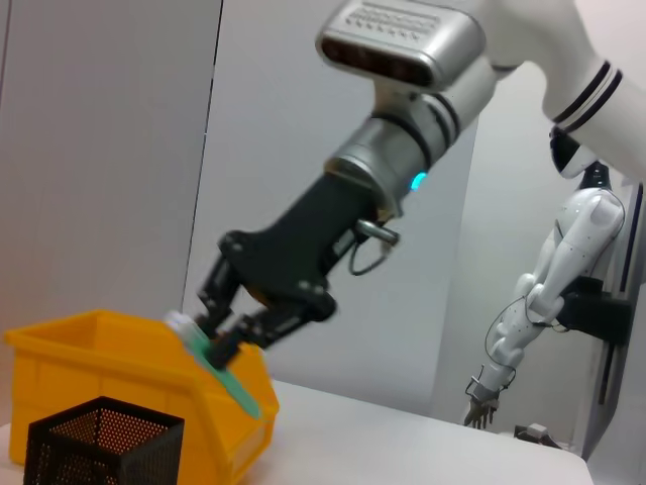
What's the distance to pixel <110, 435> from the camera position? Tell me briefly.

About 0.4m.

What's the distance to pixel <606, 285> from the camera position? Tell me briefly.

About 2.0m.

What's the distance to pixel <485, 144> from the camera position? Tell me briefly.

About 2.5m.

